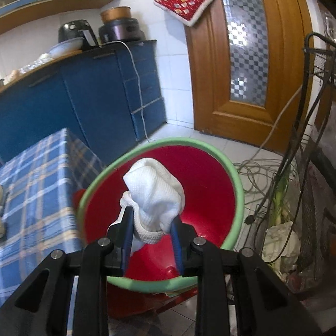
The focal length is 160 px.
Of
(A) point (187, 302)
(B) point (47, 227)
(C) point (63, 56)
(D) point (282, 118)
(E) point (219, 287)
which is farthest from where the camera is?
(D) point (282, 118)

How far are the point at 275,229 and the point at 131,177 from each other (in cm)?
38.8

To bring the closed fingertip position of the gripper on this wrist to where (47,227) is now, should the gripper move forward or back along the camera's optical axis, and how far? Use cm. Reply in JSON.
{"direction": "forward", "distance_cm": 2.5}

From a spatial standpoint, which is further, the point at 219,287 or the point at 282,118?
the point at 282,118

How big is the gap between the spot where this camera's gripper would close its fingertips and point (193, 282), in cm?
8.8

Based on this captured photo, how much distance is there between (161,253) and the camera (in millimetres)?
361

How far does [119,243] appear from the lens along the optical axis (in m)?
0.07

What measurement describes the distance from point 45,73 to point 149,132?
36.42 inches

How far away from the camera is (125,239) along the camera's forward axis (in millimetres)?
79

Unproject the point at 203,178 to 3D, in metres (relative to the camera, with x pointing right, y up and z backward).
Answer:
(0.067, -0.021, -0.291)

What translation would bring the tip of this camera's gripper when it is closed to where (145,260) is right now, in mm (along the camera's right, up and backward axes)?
(-39, -190, -214)

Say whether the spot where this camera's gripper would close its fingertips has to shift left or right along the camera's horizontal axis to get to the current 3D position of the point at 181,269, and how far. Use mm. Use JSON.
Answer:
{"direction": "right", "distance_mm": 20}

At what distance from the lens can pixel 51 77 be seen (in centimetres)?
50.4

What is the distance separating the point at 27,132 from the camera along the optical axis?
19.47 inches

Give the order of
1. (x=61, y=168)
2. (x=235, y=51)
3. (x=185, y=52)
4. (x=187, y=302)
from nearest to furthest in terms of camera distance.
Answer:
(x=61, y=168), (x=187, y=302), (x=235, y=51), (x=185, y=52)

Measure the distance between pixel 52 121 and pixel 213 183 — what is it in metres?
0.76

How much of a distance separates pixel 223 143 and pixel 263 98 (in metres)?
0.47

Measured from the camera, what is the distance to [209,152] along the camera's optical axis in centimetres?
24.5

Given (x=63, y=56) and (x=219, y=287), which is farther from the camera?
(x=63, y=56)

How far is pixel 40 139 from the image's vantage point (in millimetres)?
570

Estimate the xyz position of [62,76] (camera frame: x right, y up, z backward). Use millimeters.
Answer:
(-499, 455, -550)

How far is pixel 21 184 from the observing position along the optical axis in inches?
8.84

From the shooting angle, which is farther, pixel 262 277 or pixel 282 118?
pixel 282 118

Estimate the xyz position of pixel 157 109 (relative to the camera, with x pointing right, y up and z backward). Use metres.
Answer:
(-0.080, 0.496, -1.288)

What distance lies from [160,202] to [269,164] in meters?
1.13

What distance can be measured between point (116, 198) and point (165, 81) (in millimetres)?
1167

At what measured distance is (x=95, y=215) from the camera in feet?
0.80
